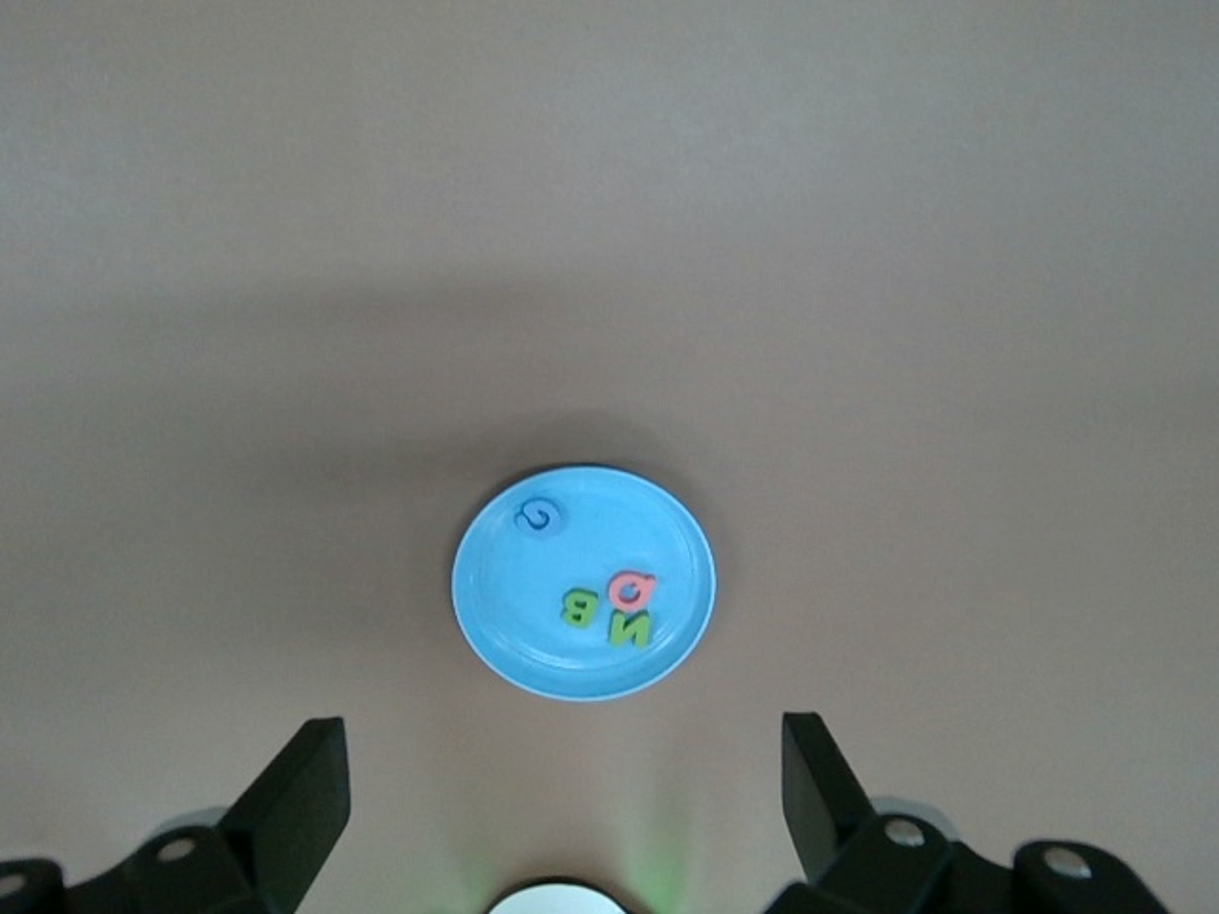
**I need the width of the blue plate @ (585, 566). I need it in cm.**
20cm

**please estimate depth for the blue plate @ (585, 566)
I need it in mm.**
572mm

